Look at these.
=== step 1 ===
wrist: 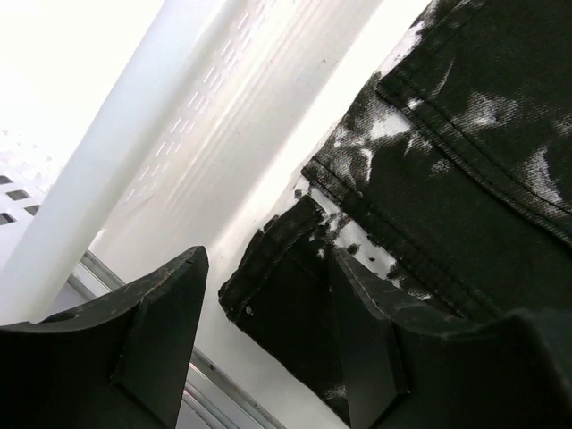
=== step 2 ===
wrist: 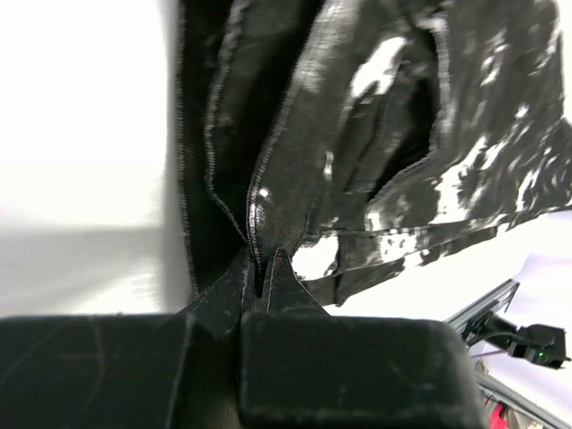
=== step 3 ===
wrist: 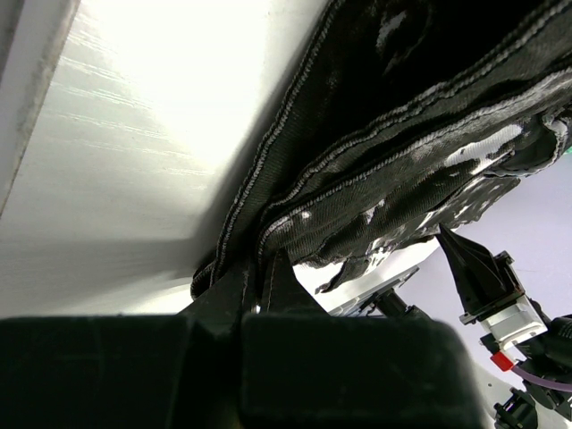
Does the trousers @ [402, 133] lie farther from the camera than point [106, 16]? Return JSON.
{"estimate": true}
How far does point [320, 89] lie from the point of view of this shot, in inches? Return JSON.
{"estimate_in": 4}
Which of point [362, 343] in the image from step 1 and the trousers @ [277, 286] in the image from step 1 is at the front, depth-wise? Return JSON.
{"estimate": "point [362, 343] in the image from step 1"}
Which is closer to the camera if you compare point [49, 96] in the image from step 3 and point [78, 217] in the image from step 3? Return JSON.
{"estimate": "point [49, 96] in the image from step 3"}
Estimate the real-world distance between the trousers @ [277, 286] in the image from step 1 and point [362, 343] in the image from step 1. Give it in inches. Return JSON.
{"estimate_in": 3}
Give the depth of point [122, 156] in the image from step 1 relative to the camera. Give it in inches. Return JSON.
{"estimate_in": 3}
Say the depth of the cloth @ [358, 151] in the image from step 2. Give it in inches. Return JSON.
{"estimate_in": 7}
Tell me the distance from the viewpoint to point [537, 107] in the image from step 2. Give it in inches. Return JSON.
{"estimate_in": 14}
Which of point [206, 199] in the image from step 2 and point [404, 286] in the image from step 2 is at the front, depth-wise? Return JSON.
{"estimate": "point [206, 199] in the image from step 2"}
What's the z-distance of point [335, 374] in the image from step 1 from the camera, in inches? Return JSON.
{"estimate_in": 6}
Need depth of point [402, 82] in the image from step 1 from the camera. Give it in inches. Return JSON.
{"estimate_in": 6}
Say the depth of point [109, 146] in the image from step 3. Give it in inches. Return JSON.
{"estimate_in": 3}
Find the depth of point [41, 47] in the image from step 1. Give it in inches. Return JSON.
{"estimate_in": 7}
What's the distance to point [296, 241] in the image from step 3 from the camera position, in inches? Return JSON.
{"estimate_in": 5}
